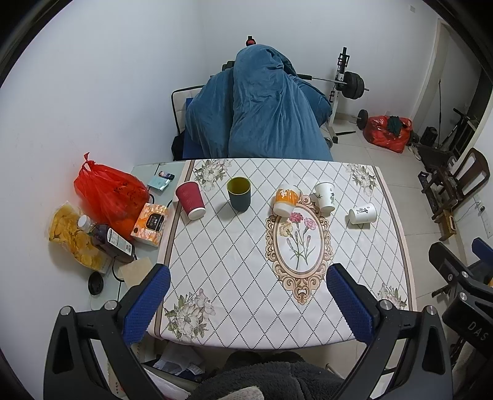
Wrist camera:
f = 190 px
I'm curious how long the dark green cup @ column 238, row 185 is. Roughly is fine. Tell me briefly.
Answer: 11cm end to end.
Would the red paper cup @ column 189, row 195 make it through a 9cm-wide passage?
Answer: yes
What's the end-to-end length of the red paper cup @ column 189, row 195? Roughly is fine. Tell me briefly.
Answer: close to 13cm
Please work out how wide the dark green cup @ column 238, row 185 is. Roughly is fine. Tell me briefly.
Answer: Close to 6cm.
Which object has the greater depth, the blue blanket @ column 252, row 110 or the white cup @ column 324, row 189? Tell me briefly.
Answer: The blue blanket lies farther out.
I'd like the distance from the camera to the tissue box @ column 149, row 225. Roughly is fine. Tell me briefly.
Answer: Approximately 55cm.
